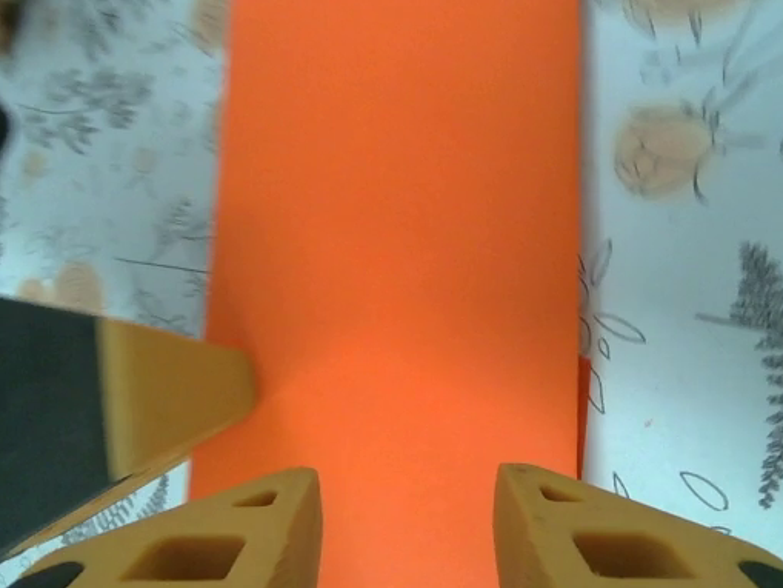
* **left-right and up-down from the gripper's centerline to the paper located at (403, 247):** 0.1cm to the left / 1.0cm up.
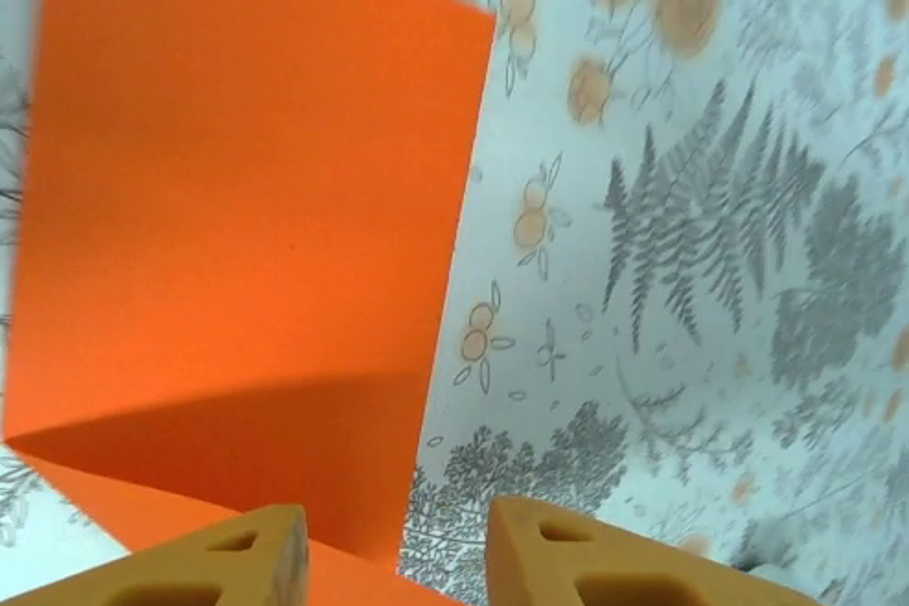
* **left-right and up-down from the gripper's centerline to the paper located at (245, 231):** 3.1cm to the left / 1.4cm up.
